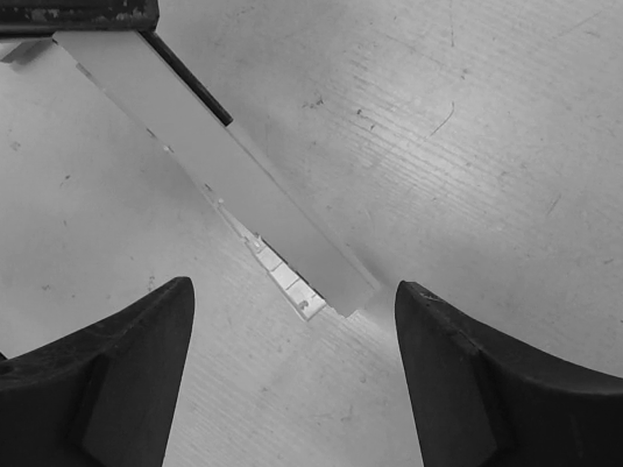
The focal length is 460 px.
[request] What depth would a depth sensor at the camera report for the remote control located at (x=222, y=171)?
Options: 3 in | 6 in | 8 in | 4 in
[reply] 6 in
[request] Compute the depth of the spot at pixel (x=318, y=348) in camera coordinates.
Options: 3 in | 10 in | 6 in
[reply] 10 in
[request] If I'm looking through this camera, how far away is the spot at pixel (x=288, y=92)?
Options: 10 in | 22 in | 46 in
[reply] 10 in
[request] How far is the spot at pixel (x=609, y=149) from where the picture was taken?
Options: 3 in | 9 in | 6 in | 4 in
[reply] 9 in
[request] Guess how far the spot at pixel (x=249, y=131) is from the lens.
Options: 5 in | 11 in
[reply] 11 in
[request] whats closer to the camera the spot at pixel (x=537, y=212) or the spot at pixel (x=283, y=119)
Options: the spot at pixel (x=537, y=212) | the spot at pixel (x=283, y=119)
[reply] the spot at pixel (x=537, y=212)
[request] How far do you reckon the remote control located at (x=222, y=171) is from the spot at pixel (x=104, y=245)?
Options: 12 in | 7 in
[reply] 7 in
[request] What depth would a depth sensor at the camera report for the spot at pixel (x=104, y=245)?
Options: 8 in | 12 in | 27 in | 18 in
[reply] 12 in
